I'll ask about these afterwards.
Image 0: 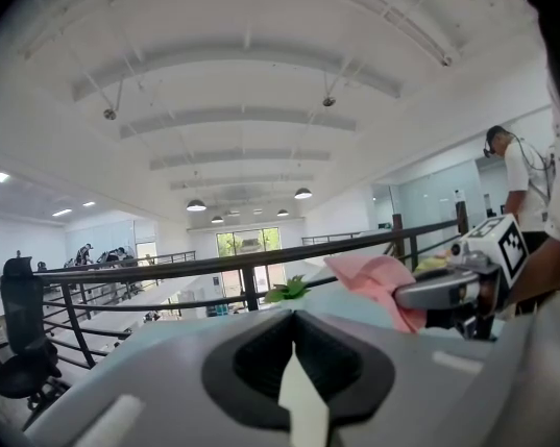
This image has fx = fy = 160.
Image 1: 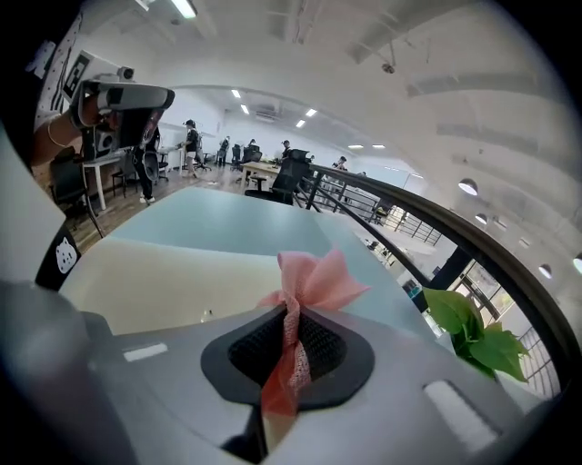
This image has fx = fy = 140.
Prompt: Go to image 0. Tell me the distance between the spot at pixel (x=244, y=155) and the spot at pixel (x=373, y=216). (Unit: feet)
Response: 14.2

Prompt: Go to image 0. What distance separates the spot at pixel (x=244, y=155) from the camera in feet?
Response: 15.2

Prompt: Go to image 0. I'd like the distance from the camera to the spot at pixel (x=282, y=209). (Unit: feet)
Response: 22.2

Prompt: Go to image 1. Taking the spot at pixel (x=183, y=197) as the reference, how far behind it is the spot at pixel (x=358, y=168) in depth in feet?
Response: 19.1

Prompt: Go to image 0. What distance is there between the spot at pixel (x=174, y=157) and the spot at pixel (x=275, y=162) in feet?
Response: 10.5

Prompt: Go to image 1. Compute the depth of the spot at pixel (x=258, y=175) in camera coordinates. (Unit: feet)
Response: 6.5

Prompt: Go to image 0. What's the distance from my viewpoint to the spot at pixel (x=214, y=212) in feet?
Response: 21.2

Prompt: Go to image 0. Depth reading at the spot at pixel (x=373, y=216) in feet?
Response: 13.9

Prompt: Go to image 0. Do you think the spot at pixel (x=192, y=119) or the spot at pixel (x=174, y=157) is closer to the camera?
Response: spot at pixel (x=192, y=119)

